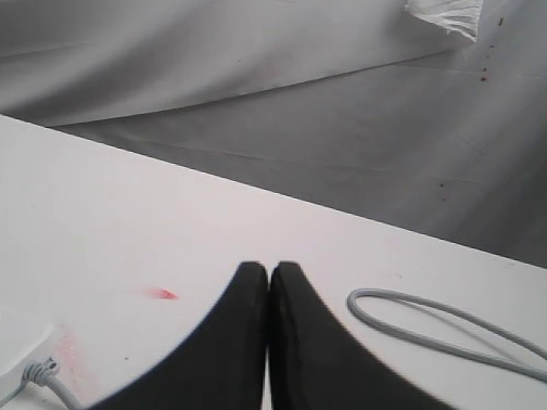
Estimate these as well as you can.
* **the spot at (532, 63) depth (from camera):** 100.1 cm.
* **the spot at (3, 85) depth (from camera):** 122.0 cm.
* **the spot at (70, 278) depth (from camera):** 47.3 cm.
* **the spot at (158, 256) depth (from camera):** 52.8 cm.
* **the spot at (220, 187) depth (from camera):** 69.9 cm.
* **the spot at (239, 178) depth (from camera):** 120.4 cm.
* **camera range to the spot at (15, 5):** 112.1 cm.
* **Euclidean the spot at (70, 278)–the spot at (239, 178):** 74.9 cm.
